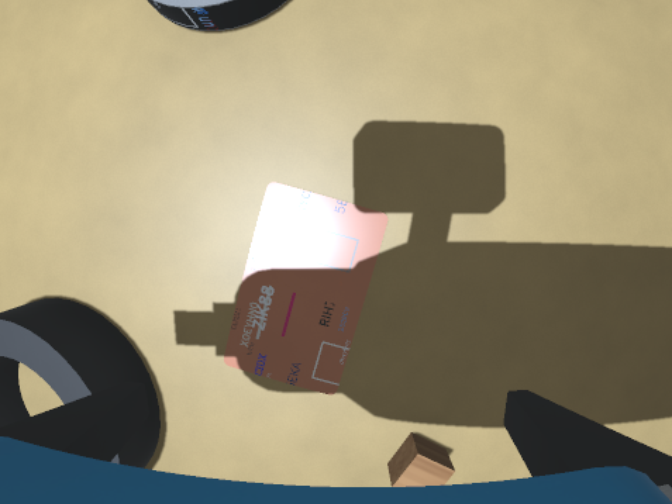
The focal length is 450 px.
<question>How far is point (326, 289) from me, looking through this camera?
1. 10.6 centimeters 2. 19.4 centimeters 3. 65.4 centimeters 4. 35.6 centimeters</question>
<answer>2</answer>
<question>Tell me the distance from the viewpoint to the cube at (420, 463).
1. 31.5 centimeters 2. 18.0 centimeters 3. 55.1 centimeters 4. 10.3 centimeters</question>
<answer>2</answer>
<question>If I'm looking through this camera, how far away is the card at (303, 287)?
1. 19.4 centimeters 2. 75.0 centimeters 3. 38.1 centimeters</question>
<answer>1</answer>
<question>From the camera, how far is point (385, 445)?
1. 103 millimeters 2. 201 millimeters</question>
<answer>2</answer>
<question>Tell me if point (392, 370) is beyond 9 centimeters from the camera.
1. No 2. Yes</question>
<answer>2</answer>
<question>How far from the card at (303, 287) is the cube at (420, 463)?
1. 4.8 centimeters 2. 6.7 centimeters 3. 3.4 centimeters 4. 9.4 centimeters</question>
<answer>4</answer>
